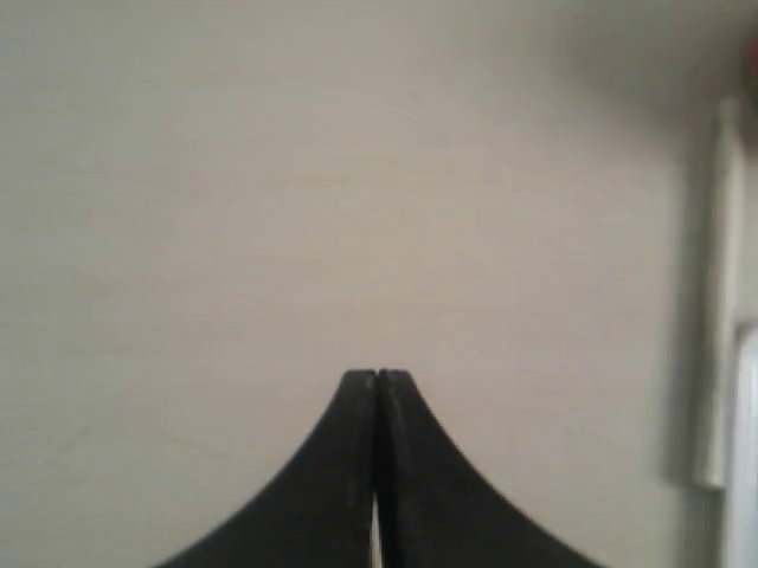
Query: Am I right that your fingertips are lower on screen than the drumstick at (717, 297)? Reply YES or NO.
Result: YES.
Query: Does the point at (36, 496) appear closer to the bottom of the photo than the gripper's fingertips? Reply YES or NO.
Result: YES.
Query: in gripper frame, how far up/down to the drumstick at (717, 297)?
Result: It's 0.061 m down in the gripper's frame.
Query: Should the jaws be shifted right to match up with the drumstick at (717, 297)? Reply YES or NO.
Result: YES
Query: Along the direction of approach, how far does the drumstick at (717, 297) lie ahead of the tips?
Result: Still 0.192 m.
